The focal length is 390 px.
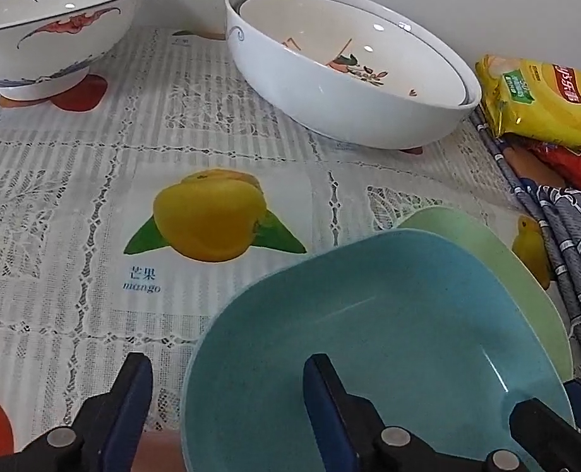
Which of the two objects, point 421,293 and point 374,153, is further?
point 374,153

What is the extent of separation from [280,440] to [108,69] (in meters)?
0.279

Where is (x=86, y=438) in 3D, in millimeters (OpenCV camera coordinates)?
(-42, 43, 66)

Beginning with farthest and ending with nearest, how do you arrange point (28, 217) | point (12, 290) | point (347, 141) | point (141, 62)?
point (141, 62) → point (347, 141) → point (28, 217) → point (12, 290)

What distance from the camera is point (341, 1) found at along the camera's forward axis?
313 mm

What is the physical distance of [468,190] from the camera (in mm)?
283

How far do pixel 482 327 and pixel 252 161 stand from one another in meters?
0.157

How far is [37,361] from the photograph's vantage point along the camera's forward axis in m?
0.129

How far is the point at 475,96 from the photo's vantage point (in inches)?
9.65

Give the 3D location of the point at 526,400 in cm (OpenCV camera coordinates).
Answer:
(9.7, 6.1, 12.4)

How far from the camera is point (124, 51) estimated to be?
0.279 metres

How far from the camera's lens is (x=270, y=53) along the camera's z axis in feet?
0.657

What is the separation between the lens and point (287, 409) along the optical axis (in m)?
0.114

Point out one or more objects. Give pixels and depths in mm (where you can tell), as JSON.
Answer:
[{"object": "crane-painted bowl", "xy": [32, 16]}, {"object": "blue plate", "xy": [373, 331], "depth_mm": 137}]

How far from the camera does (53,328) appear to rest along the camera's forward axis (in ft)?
0.456

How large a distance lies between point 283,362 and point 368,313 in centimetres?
3.9

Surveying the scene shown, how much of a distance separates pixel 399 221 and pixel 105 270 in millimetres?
167

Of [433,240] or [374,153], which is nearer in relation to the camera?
[433,240]
